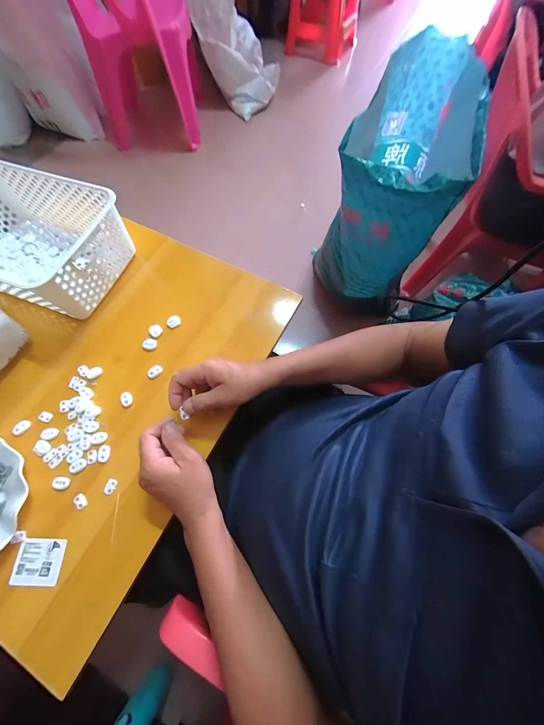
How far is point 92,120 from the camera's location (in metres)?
1.444

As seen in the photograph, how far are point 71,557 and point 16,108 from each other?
83.81 inches

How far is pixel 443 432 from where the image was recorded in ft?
0.680

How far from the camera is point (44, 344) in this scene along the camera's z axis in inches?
17.90

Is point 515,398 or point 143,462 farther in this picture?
point 143,462

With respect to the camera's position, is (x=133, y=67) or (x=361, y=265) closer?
(x=361, y=265)

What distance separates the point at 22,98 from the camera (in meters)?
1.343

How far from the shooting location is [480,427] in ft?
0.618

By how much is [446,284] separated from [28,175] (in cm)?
96.3

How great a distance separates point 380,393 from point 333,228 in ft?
2.110

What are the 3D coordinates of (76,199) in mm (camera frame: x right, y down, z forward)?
(-346, -289, 479)

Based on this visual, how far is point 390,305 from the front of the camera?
103.1 centimetres

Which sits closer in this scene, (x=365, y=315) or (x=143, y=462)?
(x=143, y=462)

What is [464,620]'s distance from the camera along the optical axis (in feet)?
0.475

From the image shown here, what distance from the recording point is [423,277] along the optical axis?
3.192 ft

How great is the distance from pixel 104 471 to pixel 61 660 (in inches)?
7.63

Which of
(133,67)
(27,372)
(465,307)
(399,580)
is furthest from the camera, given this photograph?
(133,67)

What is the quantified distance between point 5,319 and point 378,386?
57.6 centimetres

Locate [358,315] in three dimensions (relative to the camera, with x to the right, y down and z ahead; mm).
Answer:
(336, -184, 1053)

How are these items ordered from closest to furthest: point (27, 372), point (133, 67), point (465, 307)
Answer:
point (465, 307), point (27, 372), point (133, 67)

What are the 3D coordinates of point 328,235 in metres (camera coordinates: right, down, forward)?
(0.180, -0.408, 0.870)

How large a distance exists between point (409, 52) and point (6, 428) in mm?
1013

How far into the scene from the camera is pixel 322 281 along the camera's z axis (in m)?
1.011
